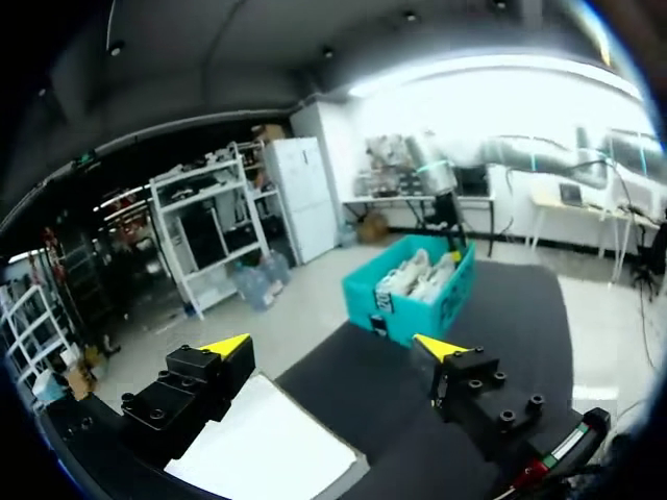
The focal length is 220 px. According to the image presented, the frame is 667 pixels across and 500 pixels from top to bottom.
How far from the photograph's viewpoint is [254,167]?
2.749 meters

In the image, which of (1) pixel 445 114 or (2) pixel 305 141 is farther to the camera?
(2) pixel 305 141

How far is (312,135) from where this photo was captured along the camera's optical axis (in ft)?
10.732

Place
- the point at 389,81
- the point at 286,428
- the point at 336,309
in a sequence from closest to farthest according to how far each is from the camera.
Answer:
the point at 286,428 → the point at 336,309 → the point at 389,81

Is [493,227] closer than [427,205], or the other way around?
[493,227]

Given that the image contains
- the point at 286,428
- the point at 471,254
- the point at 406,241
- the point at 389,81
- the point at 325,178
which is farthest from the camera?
the point at 325,178

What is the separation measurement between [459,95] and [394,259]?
2.878 meters

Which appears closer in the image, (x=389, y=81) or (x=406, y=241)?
(x=406, y=241)

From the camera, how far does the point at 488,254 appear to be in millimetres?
2304

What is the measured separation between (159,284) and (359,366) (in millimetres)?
3729

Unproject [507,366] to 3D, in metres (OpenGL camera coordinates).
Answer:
(0.408, -0.260, -0.352)

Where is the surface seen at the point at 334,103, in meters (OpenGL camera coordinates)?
(-0.013, 2.663, -3.171)

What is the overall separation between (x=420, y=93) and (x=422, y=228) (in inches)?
85.02

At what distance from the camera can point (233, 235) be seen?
2664mm

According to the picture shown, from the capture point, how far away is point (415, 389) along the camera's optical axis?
39.8 cm

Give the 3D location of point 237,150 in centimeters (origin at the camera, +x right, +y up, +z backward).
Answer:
(-128.4, 139.4, -245.5)

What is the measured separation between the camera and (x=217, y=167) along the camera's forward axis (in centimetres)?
225.7

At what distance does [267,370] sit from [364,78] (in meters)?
3.685

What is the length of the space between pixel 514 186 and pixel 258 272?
10.950 feet

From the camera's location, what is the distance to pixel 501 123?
1.789m

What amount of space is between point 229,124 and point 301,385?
12.985ft

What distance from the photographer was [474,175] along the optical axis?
208.9 centimetres

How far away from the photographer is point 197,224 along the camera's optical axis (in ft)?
7.065
